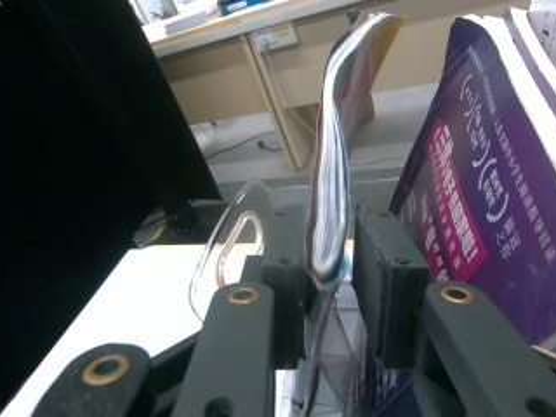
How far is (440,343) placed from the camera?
6.1 cm

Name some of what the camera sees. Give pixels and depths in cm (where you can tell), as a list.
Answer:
- thin glossy magazine (336, 146)
- thick purple book (490, 198): 13.7 cm
- clear book stand (226, 237)

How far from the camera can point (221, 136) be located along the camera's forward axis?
97.50 inches

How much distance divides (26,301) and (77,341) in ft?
3.180

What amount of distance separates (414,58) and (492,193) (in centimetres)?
136.8

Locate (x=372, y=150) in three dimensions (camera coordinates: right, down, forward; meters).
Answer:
(0.448, -0.274, 1.767)

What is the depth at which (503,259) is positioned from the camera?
0.121 meters

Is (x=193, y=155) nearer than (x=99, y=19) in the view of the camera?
No

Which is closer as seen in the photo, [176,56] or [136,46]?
[136,46]

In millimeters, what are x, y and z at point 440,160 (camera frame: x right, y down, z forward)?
(91, -27, 208)

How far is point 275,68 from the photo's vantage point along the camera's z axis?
1525mm

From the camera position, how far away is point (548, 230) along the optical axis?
10.2cm

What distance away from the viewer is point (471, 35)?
19.5cm

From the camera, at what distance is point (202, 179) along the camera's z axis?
5.089 feet

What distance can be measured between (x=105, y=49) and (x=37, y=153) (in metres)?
0.411

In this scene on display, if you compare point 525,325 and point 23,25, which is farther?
point 23,25

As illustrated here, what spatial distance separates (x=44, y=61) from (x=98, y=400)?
1.521 m

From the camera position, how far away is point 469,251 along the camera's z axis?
14.4 centimetres
